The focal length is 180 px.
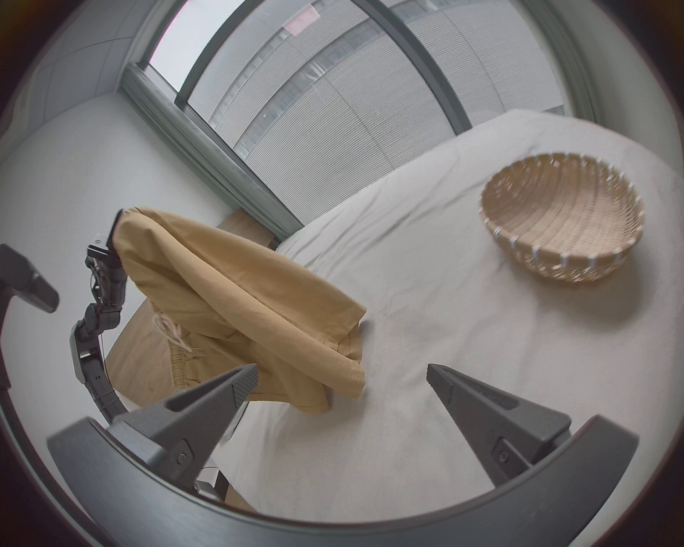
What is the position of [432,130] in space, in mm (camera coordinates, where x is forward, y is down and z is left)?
(916, -928, -589)

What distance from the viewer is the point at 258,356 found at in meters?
0.282

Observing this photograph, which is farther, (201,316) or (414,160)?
(414,160)

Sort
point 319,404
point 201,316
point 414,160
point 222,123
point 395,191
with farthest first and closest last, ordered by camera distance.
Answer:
1. point 222,123
2. point 414,160
3. point 395,191
4. point 319,404
5. point 201,316

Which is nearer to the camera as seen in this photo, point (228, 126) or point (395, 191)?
point (395, 191)

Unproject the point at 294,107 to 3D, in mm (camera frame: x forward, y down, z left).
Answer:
(959, -1133, 315)

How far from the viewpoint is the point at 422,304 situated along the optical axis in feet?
0.999

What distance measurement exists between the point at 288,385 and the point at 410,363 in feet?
0.647

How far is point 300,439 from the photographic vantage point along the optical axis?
0.263 metres

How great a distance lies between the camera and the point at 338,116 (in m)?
0.974

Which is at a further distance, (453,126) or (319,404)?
(453,126)

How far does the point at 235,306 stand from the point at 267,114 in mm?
1482

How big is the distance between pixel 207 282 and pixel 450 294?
0.360 meters

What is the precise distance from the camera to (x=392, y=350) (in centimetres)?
28.6

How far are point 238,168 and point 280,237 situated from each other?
0.661m

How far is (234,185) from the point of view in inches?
47.99

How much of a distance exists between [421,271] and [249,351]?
35.6cm

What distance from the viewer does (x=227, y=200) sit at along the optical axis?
4.331 feet

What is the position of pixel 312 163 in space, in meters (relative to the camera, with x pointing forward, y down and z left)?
(1.224, -0.817, 0.206)

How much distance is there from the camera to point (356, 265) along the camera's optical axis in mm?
534

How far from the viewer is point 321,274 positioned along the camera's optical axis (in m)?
0.646

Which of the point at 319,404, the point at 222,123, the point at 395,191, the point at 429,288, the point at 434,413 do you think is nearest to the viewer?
the point at 434,413

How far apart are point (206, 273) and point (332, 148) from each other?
127.3 cm
